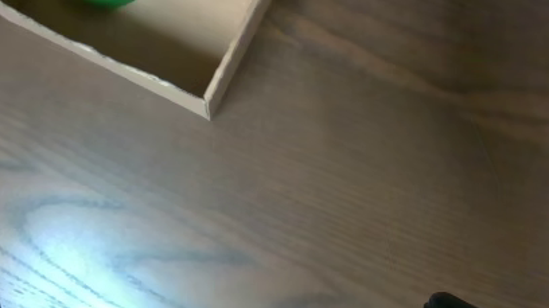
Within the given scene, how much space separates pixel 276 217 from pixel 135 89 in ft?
0.522

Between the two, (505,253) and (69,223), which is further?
(505,253)

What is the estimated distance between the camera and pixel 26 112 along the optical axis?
342mm

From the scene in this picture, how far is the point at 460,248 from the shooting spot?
38.6 cm

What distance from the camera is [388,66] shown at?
1.256 ft

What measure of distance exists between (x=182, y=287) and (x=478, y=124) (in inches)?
11.07

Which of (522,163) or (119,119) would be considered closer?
(119,119)

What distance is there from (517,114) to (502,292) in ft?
0.486

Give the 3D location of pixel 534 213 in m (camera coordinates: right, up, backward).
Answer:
(0.213, -0.050, -0.394)

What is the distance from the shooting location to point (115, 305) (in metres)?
0.347

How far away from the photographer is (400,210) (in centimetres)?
38.0

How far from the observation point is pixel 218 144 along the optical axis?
1.190 feet

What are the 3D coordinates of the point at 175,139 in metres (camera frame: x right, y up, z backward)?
(-0.083, 0.012, -0.358)

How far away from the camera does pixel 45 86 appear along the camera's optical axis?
34.4 centimetres

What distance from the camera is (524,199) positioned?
1.291 feet

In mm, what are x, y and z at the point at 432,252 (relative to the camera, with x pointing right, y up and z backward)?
(129, -82, -383)

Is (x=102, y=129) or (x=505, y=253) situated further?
(x=505, y=253)

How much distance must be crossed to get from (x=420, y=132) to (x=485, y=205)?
8.1 cm

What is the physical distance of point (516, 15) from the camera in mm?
397

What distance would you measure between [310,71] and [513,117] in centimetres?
17.3
